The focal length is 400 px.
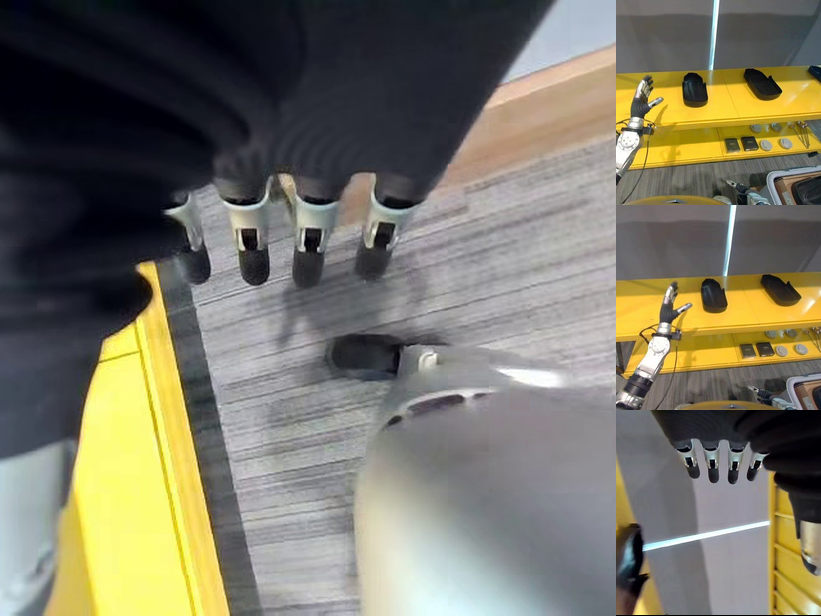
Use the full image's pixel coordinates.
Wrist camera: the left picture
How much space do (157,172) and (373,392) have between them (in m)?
0.619

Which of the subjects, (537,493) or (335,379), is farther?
(335,379)

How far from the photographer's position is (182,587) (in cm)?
46.4

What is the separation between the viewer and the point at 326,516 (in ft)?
2.179

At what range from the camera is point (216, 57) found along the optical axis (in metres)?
0.056

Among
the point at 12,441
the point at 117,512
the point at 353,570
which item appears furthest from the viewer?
the point at 353,570

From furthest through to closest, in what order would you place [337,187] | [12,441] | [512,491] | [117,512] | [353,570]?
[353,570] > [117,512] > [512,491] > [337,187] > [12,441]

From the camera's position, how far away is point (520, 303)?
623 millimetres

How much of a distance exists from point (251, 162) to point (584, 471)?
168mm

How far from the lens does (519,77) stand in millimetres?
443

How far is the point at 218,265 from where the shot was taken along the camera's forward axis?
2.281ft

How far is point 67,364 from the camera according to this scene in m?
0.074

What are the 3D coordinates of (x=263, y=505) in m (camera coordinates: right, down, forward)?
(-0.077, 0.343, 0.685)

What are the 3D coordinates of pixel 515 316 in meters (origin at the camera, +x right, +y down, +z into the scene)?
(0.296, 0.013, 0.623)

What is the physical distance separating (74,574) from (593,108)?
2.851 ft

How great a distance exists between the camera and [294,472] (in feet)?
2.214

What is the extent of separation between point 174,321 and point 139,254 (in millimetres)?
674

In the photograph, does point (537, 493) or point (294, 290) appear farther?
point (294, 290)

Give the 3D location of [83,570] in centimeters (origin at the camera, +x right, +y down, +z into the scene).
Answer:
(-28.9, 33.8, 48.0)

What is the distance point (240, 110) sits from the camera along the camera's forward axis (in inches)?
2.61

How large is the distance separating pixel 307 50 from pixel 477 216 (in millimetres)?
616

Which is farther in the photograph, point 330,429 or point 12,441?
point 330,429

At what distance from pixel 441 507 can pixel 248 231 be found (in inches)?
5.52
